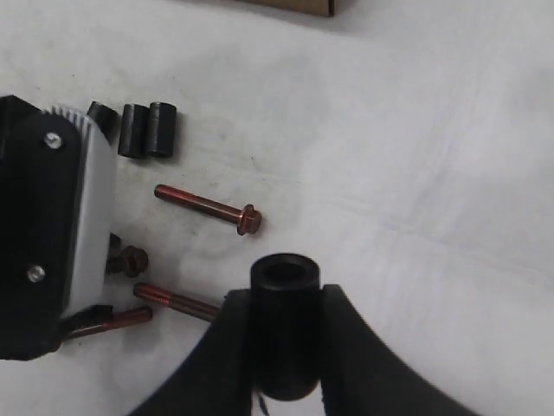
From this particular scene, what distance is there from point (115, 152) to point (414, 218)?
0.205m

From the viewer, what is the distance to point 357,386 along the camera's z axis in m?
0.072

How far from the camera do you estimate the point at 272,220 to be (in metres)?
0.276

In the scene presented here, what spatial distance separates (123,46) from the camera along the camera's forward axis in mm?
304

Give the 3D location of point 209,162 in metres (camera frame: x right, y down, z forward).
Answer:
(-0.048, -0.018, 0.287)

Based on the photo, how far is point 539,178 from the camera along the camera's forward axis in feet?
0.824

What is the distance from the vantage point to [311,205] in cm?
27.3

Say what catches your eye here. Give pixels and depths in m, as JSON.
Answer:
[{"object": "black sleeve", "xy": [285, 333], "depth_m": 0.103}, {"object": "bolt", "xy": [209, 209], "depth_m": 0.271}]

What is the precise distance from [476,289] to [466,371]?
0.156 feet

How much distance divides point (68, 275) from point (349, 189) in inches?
6.68

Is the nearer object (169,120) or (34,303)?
(34,303)

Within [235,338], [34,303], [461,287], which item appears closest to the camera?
[235,338]

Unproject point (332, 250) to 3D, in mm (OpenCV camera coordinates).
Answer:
(33, 39, 268)

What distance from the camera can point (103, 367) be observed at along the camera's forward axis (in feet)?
0.953

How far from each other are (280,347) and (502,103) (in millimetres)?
223

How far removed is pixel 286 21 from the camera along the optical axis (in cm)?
28.4

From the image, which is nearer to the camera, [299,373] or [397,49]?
[299,373]

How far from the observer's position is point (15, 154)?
0.491ft
